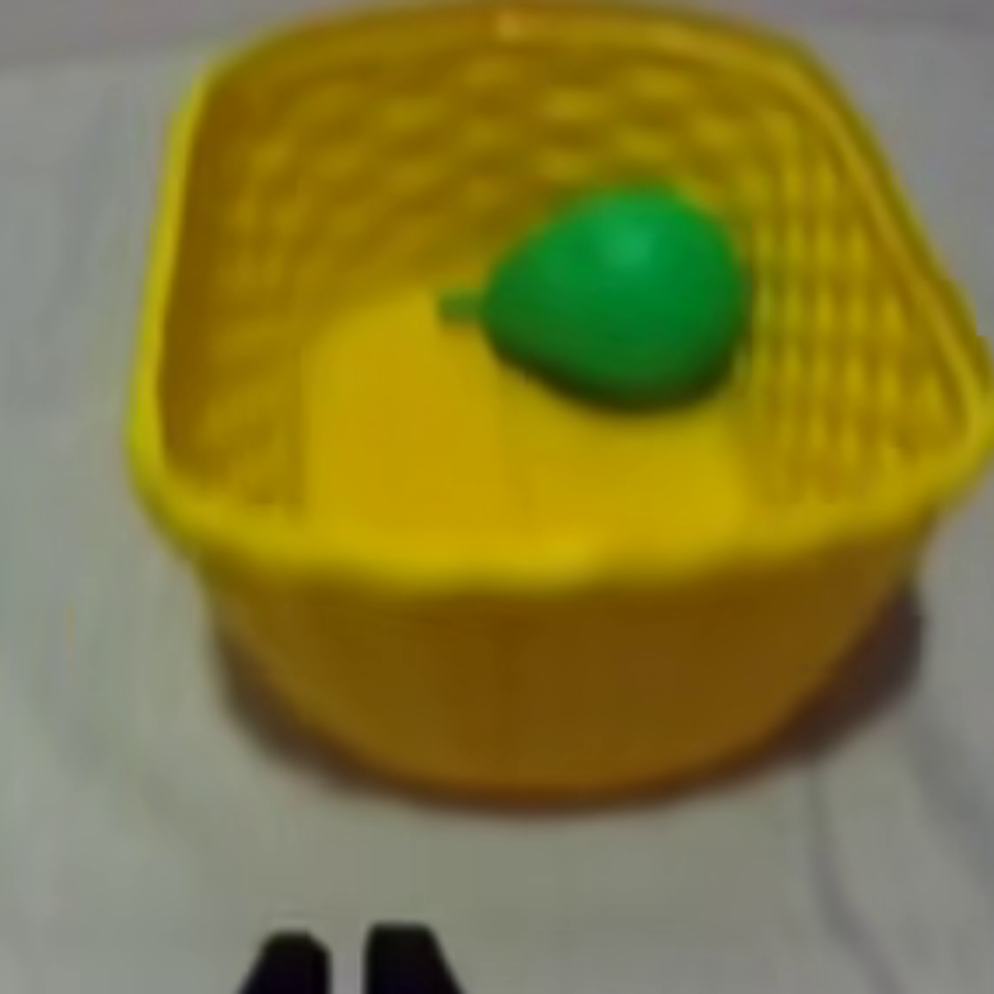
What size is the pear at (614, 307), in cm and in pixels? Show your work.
Real size ~ 6.8 cm
Edges: (546, 222), (688, 400)
Size in the image = sqrt((688 - 546)**2 + (400 - 222)**2) = 228 px
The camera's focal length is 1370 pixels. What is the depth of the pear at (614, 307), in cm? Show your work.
Distance from the camera = focal length * real size / size in the image = 1370 * 6.8 / 228 = 40.9 cm
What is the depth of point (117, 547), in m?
0.386
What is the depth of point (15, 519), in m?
0.395
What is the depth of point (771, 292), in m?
0.374
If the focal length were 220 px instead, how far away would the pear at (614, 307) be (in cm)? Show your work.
Distance from the camera = focal length * real size / size in the image = 220 * 6.8 / 228 = 6.6 cm
